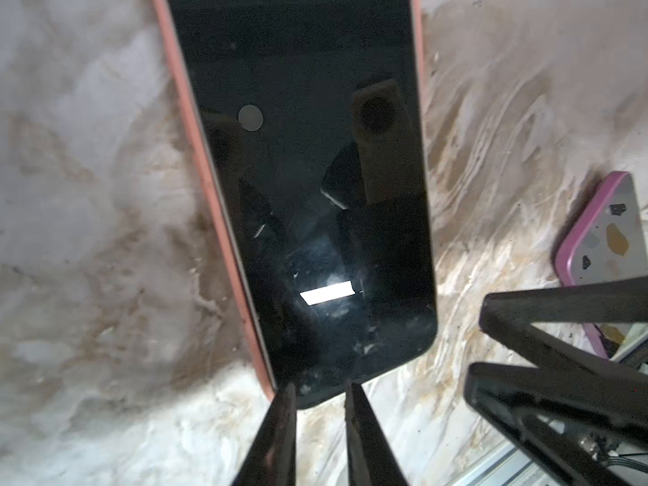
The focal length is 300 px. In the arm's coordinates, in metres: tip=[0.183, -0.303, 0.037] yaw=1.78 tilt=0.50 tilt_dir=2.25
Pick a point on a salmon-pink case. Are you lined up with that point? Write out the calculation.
Salmon-pink case: at (197, 145)
Where the gripper would land: (303, 378)
Error right in the image ≈ -0.027 m
Error up in the image ≈ 0.073 m
Image right, in the arm's axes = (cos(yaw), sin(yaw)) = (cos(1.78), sin(1.78)) = (-0.208, 0.978)
Image up, in the arm's axes = (-sin(yaw), cos(yaw)) = (-0.978, -0.208)
Move = error right · image right + error up · image up = -0.027 · (-0.208, 0.978) + 0.073 · (-0.978, -0.208) = (-0.066, -0.042) m
Goal = tip + move = (0.183, -0.303) + (-0.066, -0.042) = (0.117, -0.345) m
Distance to move = √((-0.066)² + (-0.042)²) = 0.078 m
Lined up (within 0.02 m)? 0.078 ≥ 0.02, so no
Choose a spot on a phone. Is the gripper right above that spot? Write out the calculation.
Phone: at (303, 159)
Where the gripper would land: (303, 378)
Error right in the image ≈ 0.003 m
Error up in the image ≈ 0.070 m
Image right, in the arm's axes = (cos(yaw), sin(yaw)) = (cos(1.78), sin(1.78)) = (-0.208, 0.978)
Image up, in the arm's axes = (-sin(yaw), cos(yaw)) = (-0.978, -0.208)
Move = error right · image right + error up · image up = 0.003 · (-0.208, 0.978) + 0.070 · (-0.978, -0.208) = (-0.069, -0.012) m
Goal = tip + move = (0.183, -0.303) + (-0.069, -0.012) = (0.114, -0.315) m
Distance to move = √((-0.069)² + (-0.012)²) = 0.070 m
Lined up (within 0.02 m)? 0.070 ≥ 0.02, so no
